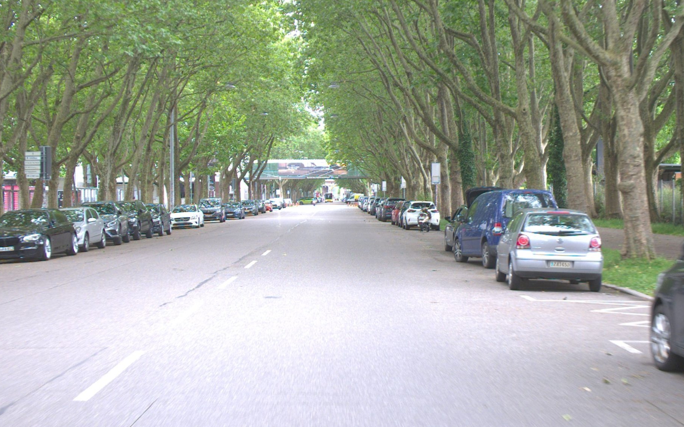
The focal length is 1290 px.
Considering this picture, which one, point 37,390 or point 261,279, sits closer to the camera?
point 37,390

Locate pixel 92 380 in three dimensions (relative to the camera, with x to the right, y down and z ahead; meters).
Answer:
(-2.12, 1.41, 10.98)

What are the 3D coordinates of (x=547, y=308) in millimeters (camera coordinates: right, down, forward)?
(3067, 1400, 19225)

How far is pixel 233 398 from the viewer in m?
9.92

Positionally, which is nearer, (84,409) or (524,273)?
(84,409)

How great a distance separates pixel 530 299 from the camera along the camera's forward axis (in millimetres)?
21058

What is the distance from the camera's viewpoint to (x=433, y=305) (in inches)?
754

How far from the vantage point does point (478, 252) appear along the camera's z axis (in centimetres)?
3171

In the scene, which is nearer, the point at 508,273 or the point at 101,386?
the point at 101,386

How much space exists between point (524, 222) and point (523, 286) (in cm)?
187

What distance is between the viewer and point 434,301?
2007 cm

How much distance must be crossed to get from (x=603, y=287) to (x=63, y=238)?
17901 millimetres

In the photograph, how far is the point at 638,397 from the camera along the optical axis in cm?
1031

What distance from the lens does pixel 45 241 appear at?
34.5m

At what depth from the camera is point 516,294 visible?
2203cm

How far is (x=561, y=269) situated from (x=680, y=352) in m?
10.7

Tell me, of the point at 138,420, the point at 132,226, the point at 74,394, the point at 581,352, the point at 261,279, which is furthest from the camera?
the point at 132,226

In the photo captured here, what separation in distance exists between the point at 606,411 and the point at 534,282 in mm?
13343

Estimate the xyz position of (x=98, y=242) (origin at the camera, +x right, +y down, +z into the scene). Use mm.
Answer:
(-7727, 907, 40805)

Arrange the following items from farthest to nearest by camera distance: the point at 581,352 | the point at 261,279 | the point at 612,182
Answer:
the point at 612,182 → the point at 261,279 → the point at 581,352

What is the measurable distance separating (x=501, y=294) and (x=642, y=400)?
11646mm

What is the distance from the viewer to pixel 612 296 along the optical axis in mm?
21800

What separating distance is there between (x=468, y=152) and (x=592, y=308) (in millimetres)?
45173
